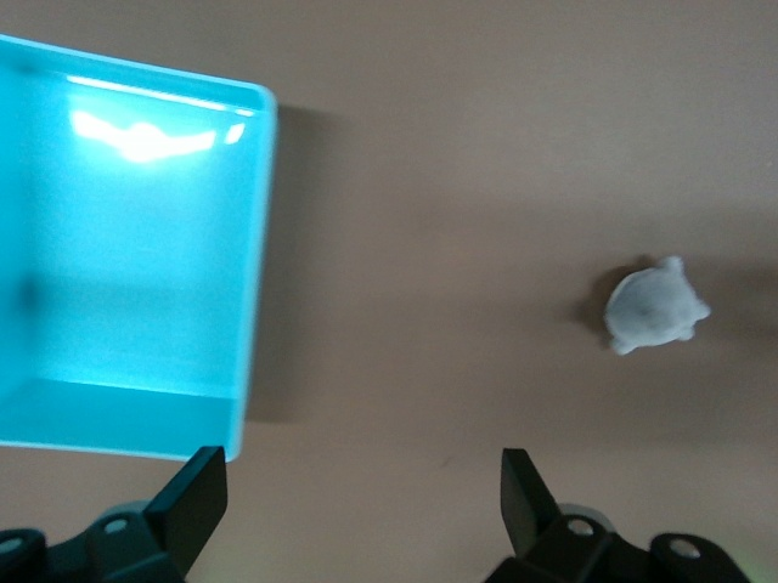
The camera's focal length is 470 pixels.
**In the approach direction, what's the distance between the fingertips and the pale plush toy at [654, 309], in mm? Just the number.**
316

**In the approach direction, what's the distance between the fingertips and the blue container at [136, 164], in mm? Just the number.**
289

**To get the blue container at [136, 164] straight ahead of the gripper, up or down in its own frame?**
up

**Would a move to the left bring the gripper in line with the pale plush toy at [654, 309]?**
nope

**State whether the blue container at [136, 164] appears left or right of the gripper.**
left

